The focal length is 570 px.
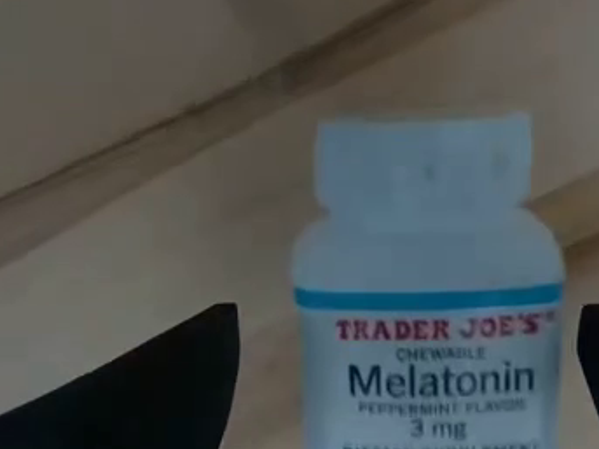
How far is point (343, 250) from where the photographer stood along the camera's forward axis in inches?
3.67

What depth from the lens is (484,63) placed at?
116 mm

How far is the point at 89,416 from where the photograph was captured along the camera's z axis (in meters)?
0.065

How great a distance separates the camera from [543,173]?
11.9 cm

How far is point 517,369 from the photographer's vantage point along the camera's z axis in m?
0.091

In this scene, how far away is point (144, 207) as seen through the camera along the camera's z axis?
0.442 ft

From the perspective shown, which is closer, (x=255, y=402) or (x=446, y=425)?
(x=446, y=425)

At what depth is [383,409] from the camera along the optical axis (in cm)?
9.6

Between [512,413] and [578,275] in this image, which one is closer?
[512,413]

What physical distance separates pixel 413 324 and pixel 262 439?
0.072 meters

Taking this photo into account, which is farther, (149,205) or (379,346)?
(149,205)

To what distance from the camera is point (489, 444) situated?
94mm

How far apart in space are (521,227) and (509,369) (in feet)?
0.078

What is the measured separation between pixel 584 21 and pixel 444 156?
5.2 centimetres

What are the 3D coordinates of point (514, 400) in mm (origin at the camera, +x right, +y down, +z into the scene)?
(37, 30, 93)

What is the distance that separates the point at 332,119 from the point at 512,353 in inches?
2.43

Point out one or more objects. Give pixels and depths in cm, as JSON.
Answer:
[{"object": "Melatonin bottle", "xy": [426, 325], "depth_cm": 9.0}]

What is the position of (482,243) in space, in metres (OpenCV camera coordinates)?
(0.030, 0.003, 0.089)
